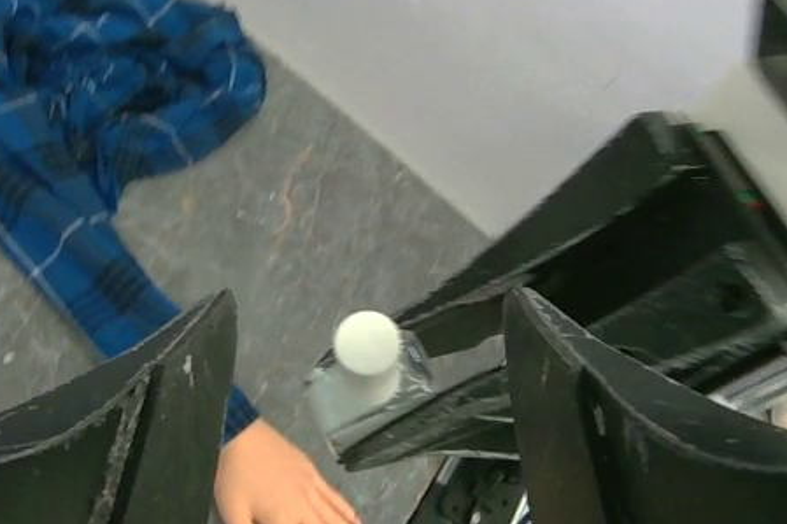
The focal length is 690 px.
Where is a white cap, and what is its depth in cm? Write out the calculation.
Pixel: (365, 339)
Opposite edges: (333, 344), (400, 344)
Size in the image = 400 - 333 = 67 px
Real size ~ 1.6 cm
Depth = focal length * real size / size in the image = 690 * 1.6 / 67 = 16.5 cm
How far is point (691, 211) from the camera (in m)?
0.18
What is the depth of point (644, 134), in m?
0.18
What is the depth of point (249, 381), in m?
0.64
